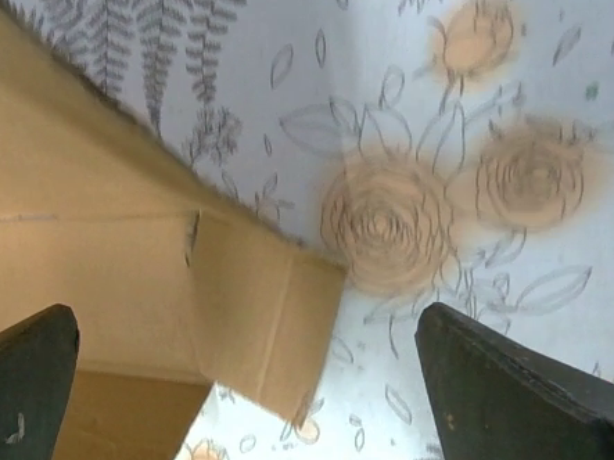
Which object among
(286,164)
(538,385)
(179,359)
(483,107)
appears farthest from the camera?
(179,359)

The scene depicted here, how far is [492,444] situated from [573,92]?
94 mm

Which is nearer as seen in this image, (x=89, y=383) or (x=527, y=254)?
(x=527, y=254)

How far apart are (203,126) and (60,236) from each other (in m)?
0.080

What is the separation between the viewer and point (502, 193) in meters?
0.168

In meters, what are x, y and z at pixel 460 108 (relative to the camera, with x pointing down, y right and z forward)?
(-0.033, 0.041, 0.167)

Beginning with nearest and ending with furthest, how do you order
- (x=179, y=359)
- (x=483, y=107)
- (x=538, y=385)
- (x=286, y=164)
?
(x=538, y=385), (x=483, y=107), (x=286, y=164), (x=179, y=359)

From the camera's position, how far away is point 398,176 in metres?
0.177

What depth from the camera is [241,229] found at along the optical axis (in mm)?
197

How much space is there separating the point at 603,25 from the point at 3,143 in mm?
188

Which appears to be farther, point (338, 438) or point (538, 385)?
point (338, 438)

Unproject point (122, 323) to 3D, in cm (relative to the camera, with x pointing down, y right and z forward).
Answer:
(3.6, -7.1, 22.4)

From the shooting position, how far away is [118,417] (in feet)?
0.660

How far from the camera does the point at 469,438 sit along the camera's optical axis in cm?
11.8

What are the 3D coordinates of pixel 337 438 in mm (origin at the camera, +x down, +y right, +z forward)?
(70, 10, 201)

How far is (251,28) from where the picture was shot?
184 mm

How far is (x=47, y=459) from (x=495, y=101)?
14.0cm

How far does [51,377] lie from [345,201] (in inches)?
3.86

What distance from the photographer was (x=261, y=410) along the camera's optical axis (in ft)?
0.692

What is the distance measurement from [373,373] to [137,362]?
0.091 meters

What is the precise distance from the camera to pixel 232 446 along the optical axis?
0.719 ft

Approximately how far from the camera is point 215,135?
196mm
